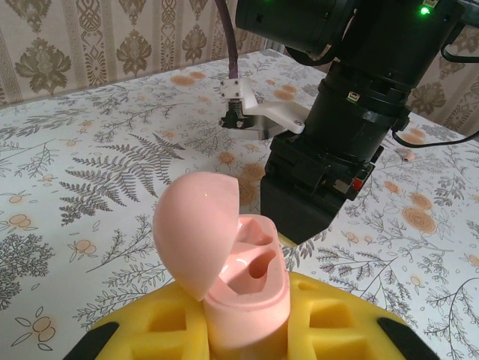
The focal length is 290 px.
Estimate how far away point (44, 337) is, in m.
0.180
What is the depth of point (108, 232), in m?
0.245
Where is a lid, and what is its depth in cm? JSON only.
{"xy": [197, 213], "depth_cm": 6.3}
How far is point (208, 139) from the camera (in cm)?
37.9
